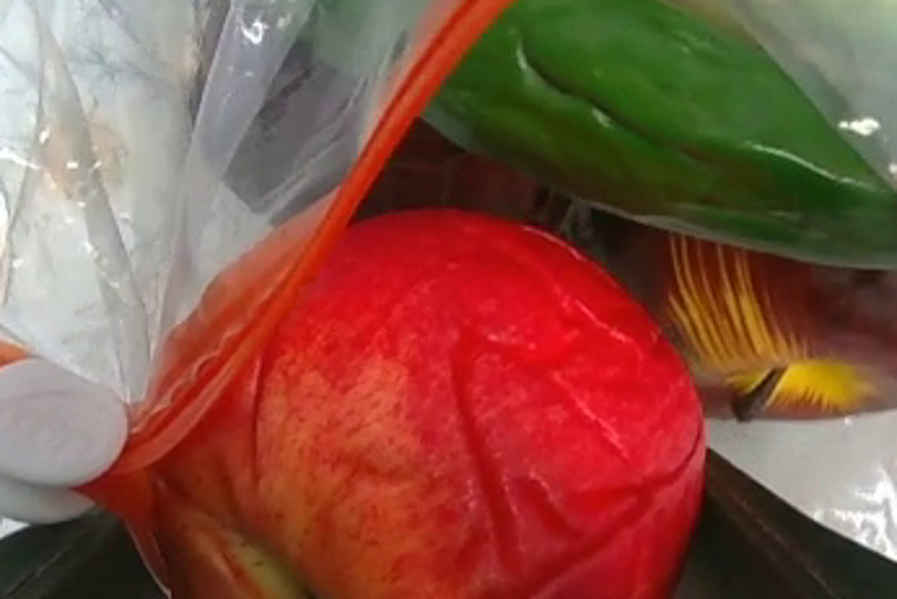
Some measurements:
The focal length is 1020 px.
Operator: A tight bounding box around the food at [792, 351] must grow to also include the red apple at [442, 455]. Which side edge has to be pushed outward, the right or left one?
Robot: left
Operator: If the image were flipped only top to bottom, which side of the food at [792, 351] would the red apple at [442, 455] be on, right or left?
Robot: left
